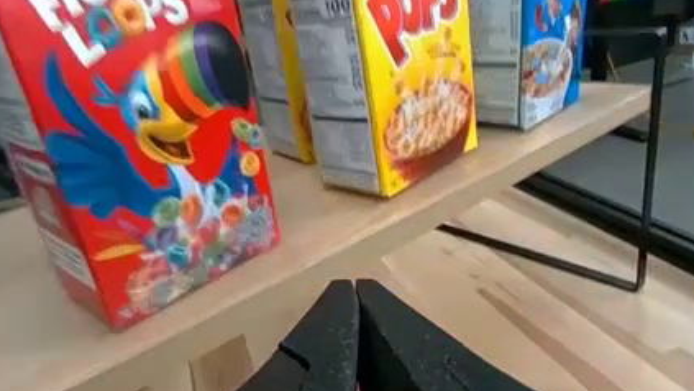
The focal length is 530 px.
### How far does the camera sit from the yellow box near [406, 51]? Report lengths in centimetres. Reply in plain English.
Relative to the camera, the yellow box near [406, 51] sits at a depth of 22.1 cm.

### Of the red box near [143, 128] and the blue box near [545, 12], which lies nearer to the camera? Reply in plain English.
Between the red box near [143, 128] and the blue box near [545, 12], the one that comes first in depth is the red box.

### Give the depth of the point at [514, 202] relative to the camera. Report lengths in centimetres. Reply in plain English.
Relative to the camera, the point at [514, 202] sits at a depth of 55.6 cm.

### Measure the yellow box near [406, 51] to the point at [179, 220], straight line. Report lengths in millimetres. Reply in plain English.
The real-world distance between the yellow box near [406, 51] and the point at [179, 220] is approximately 115 mm.

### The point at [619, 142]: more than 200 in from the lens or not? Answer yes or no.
no

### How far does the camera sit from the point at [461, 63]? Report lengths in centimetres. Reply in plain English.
From the viewpoint of this photo, the point at [461, 63] is 25.0 cm away.

